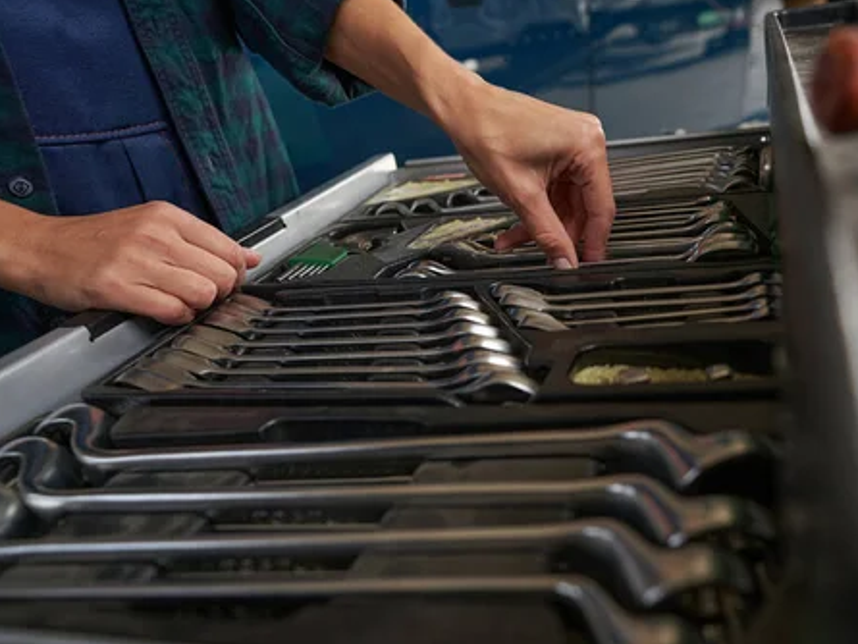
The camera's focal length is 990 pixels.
<question>Guess how far the box-end wrench at (523, 444) is from the lens.</question>
<answer>15.3 inches</answer>
<question>Figure out the length of the box-end wrench at (523, 444).</question>
<answer>11.0 inches</answer>
